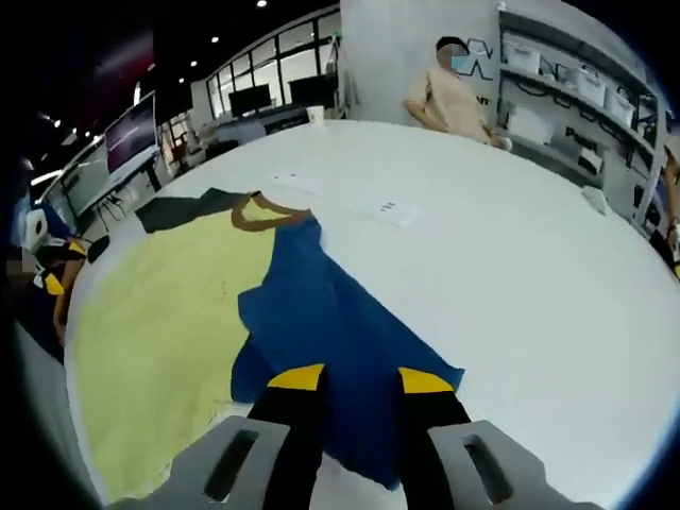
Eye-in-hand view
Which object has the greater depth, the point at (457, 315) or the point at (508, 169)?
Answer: the point at (508, 169)
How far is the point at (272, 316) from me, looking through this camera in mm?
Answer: approx. 186 millimeters
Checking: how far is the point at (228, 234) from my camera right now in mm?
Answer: approx. 301 millimeters
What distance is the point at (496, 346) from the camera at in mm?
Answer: approx. 152 millimeters
